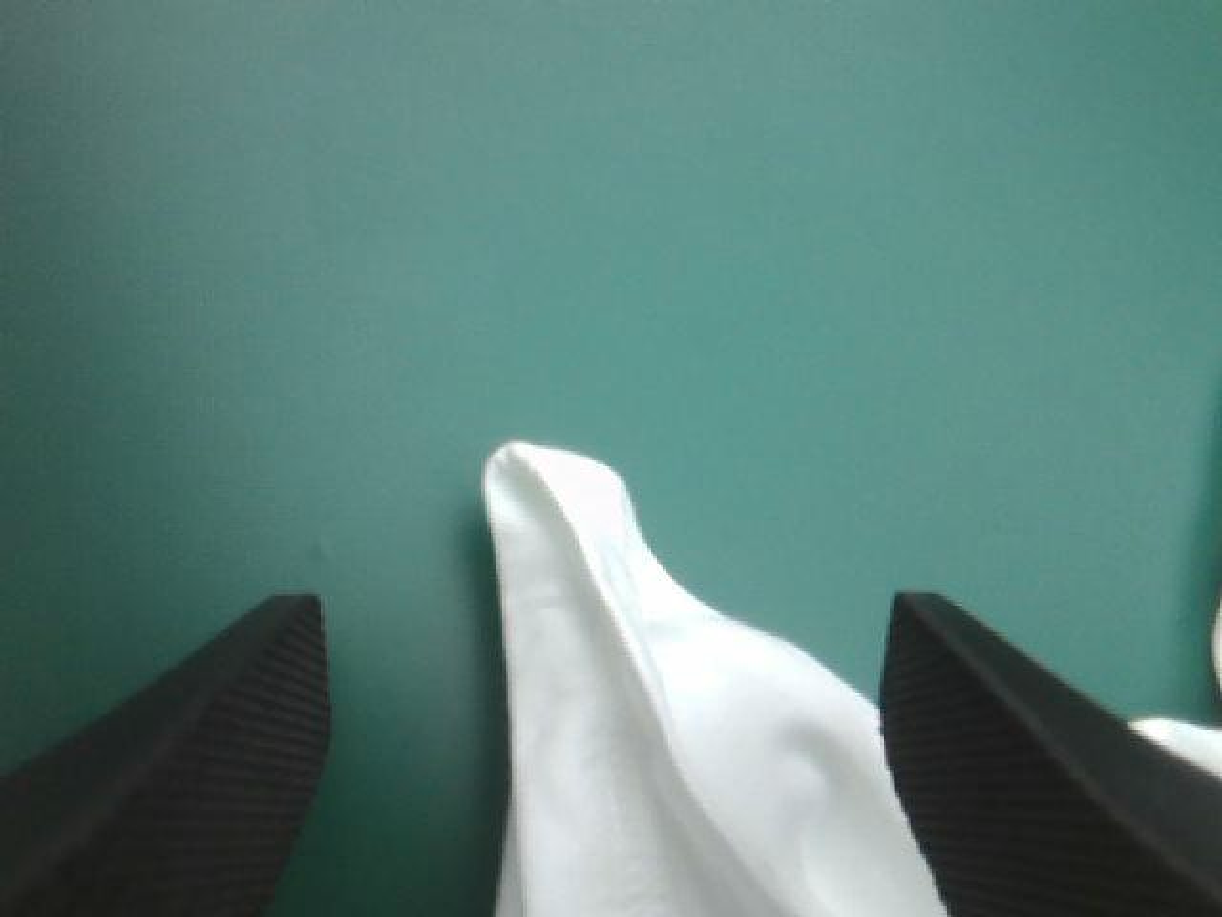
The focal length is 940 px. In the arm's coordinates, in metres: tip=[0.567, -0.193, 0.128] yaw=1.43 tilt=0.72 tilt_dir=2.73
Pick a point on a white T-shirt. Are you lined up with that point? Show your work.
White T-shirt: at (631, 746)
Spot straight below the gripper: (559, 679)
Error right in the image ≈ 0.012 m
Error up in the image ≈ -0.010 m
Image right, in the arm's axes = (cos(yaw), sin(yaw)) = (cos(1.43), sin(1.43)) = (0.140, 0.990)
Image up, in the arm's axes = (-sin(yaw), cos(yaw)) = (-0.990, 0.140)
Move = error right · image right + error up · image up = 0.012 · (0.140, 0.990) + (-0.010) · (-0.990, 0.140) = (0.012, 0.010) m
Goal = tip + move = (0.567, -0.193) + (0.012, 0.010) = (0.579, -0.183) m
Distance to move = √(0.012² + 0.010²) = 0.016 m
Lined up (within 0.02 m)? 0.016 < 0.02, so yes
